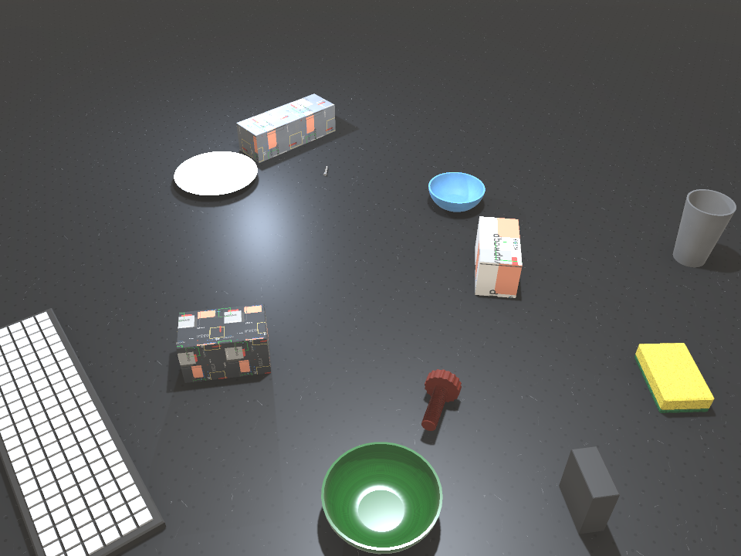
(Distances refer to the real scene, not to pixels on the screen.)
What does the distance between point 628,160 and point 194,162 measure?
2.909ft

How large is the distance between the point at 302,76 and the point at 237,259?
0.727 metres

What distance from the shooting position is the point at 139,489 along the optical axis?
2.646 ft

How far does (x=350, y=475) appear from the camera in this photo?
821mm

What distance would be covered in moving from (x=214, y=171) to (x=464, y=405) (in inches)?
28.59

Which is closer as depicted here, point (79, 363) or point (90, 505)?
point (90, 505)

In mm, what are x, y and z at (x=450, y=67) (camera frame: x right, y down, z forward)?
(205, -539, 1750)

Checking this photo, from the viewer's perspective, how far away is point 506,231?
1106 millimetres

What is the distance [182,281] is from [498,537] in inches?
24.82

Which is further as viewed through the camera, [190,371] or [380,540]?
[190,371]

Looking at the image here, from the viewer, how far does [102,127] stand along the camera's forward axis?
1494 mm

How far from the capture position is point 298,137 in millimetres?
1425

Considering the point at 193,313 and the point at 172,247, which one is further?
the point at 172,247

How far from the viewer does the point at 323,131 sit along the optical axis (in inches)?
57.78

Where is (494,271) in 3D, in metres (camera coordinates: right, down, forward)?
(0.192, -0.010, 1.056)

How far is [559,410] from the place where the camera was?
918mm

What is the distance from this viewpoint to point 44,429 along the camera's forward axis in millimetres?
866
